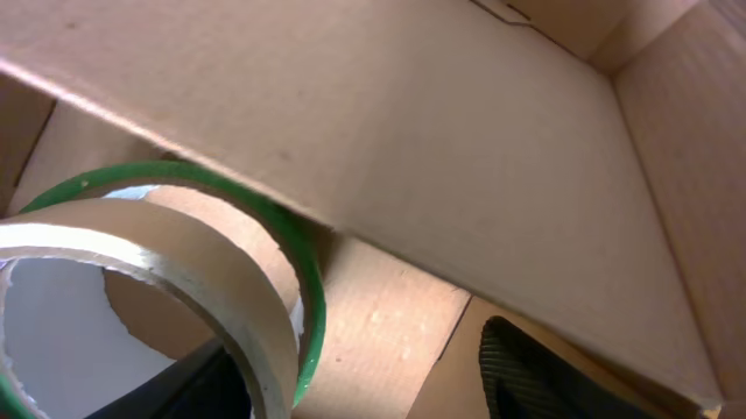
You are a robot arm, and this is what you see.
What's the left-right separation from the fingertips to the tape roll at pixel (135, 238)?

Roughly 2 in left for the tape roll at pixel (135, 238).

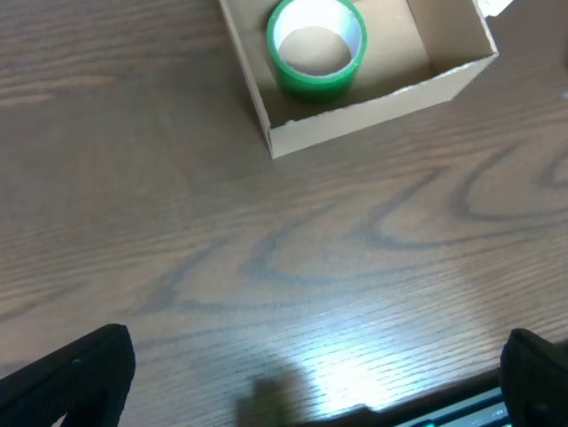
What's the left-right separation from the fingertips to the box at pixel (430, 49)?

Roughly 5 in right for the box.

